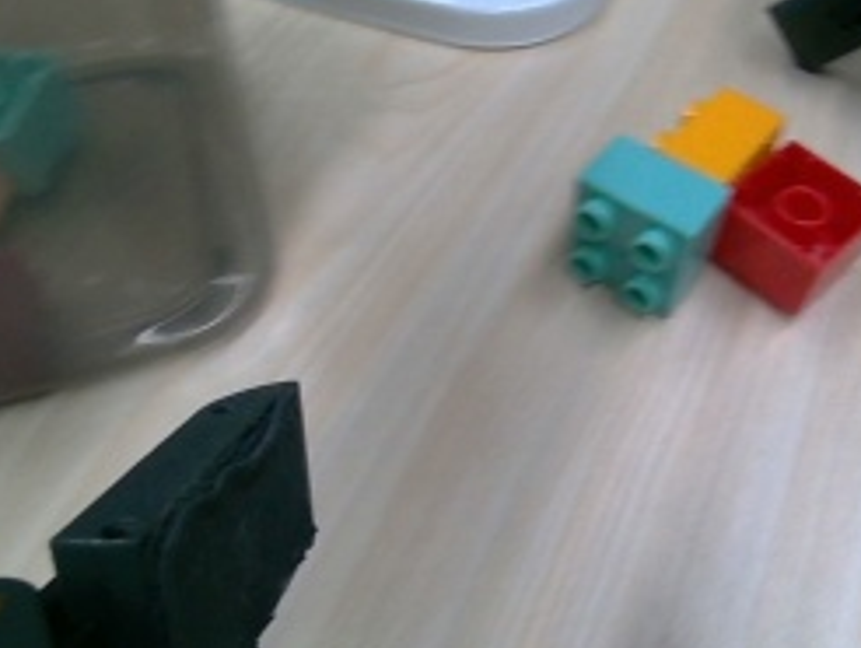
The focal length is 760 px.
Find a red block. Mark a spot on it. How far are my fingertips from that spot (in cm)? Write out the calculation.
Where the fingertips would meet: at (599, 439), depth ≈ 11.4 cm
Red block: at (806, 215), depth ≈ 19.7 cm
Forward = object depth - fingertip depth = 19.7 - 11.4 = 8.3 cm
Right of the fingertips ≈ 6.1 cm
Down from the fingertips ≈ -5.2 cm
Total distance = √(forward² + right² + down²) = √(8.3² + 6.1² + (-5.2)²) = 11.5 cm
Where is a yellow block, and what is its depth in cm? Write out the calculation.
Pixel: (729, 131)
Edges: (688, 116), (763, 153)
Size in the image = √((763 - 688)² + (153 - 116)²) = 84 px
True size ≈ 2.1 cm
Distance from the camera = focal length · true size / size in the image = 760 · 2.1 / 84 = 19.0 cm
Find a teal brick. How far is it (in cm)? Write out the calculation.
Pixel: (652, 204)
Edges: (609, 286), (671, 161)
Size in the image = √((671 - 609)² + (286 - 161)²) = 140 px
True size ≈ 3.4 cm
Distance from the camera = focal length · true size / size in the image = 760 · 3.4 / 140 = 18.5 cm
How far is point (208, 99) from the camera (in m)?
0.23
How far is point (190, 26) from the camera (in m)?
0.25
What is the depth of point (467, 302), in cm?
19.8
